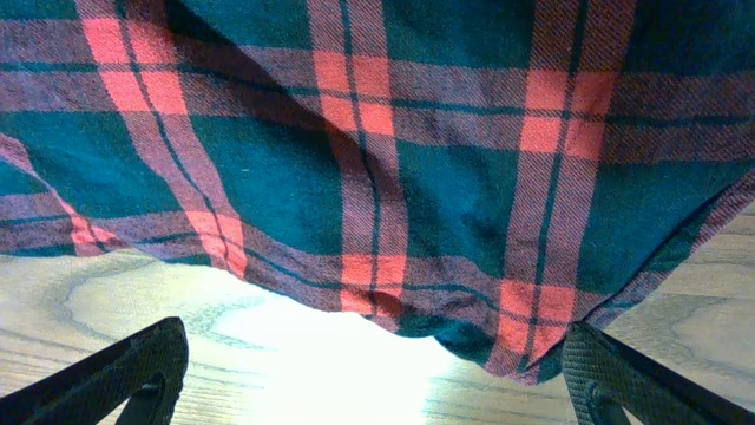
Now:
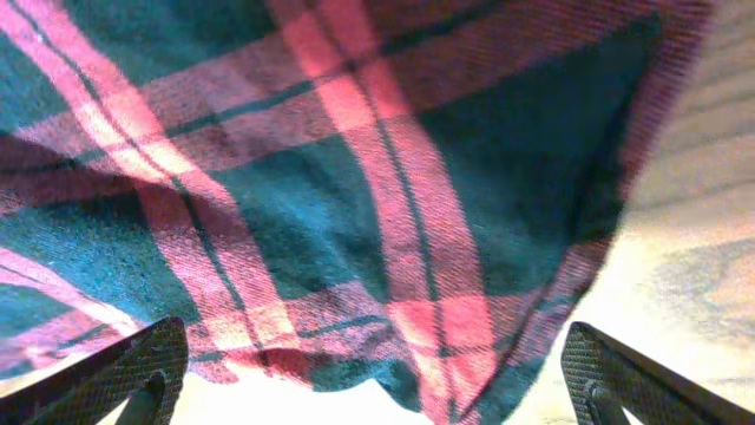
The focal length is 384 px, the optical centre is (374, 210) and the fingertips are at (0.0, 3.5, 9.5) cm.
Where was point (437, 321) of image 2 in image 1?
[534, 299]
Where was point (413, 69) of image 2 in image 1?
[621, 137]
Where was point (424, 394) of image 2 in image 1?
[499, 349]
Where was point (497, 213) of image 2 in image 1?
[608, 238]
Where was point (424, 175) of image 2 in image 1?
[570, 199]
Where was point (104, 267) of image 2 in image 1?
[290, 188]
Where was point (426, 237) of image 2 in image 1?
[545, 240]
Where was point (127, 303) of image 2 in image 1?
[287, 223]
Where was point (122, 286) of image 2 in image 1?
[295, 208]
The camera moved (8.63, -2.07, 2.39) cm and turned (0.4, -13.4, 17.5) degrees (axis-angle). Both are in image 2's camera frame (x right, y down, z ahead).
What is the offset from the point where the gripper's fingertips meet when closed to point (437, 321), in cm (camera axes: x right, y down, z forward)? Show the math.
Same point in image 1: (534, 299)
Lens distortion: small
Without the rotation = (534, 299) rotated by (-0.4, 13.4, -17.5) degrees = (677, 240)
Disparity in x = 677 - 437 = 240 px
Pixels from centre = 677 - 374 = 303 px
Depth = (focal length * move right - pixels from centre * move ahead) / disparity = (384 * 8.63 - 303 * 2.39) / 240 = (3313.92 - 724.17) / 240 = 2589.75 / 240 = 10.8 cm
Right of the camera = (x - centre x) * depth / focal length = (437 - 374) * 10.8 / 384 = 1.8 cm
Down from the camera = (y - centre y) * depth / focal length = (321 - 210) * 10.8 / 384 = 3.1 cm
Offset = (right, down, depth) - fingertips = (1.8, 3.1, 10.8) - (0.0, 3.5, 9.5) = (1.8, -0.4, 1.3) cm
Between the fingers? maybe
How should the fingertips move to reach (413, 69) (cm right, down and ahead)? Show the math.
Same point in image 1: (621, 137)
Lens distortion: small
Without the rotation = (621, 137) rotated by (-0.4, 13.4, -17.5) degrees = (728, 25)
Disparity in x = 728 - 413 = 315 px
Pixels from centre = 728 - 374 = 354 px
Depth = (focal length * move right - pixels from centre * move ahead) / disparity = (384 * 8.63 - 354 * 2.39) / 315 = (3313.92 - 846.06) / 315 = 2467.86 / 315 = 7.8 cm
Right of the camera = (x - centre x) * depth / focal length = (413 - 374) * 7.8 / 384 = 0.8 cm
Down from the camera = (y - centre y) * depth / focal length = (69 - 210) * 7.8 / 384 = -2.9 cm
Offset = (right, down, depth) - fingertips = (0.8, -2.9, 7.8) - (0.0, 3.5, 9.5) = (0.8, -6.4, -1.7) cm
Between the fingers? no
